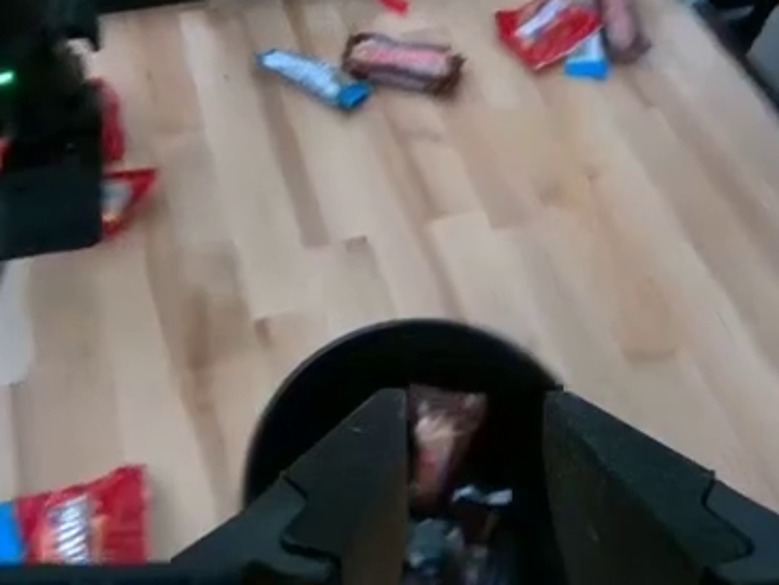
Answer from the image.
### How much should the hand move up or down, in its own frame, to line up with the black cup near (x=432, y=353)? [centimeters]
Down by 8.1 centimeters.

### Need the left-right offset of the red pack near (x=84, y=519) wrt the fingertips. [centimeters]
Left by 18.0 centimeters.

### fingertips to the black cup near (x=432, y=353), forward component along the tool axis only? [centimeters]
20.3 centimeters.

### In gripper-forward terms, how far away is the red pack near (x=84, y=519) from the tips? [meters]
0.193 meters.

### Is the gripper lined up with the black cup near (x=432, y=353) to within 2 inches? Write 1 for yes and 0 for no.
0

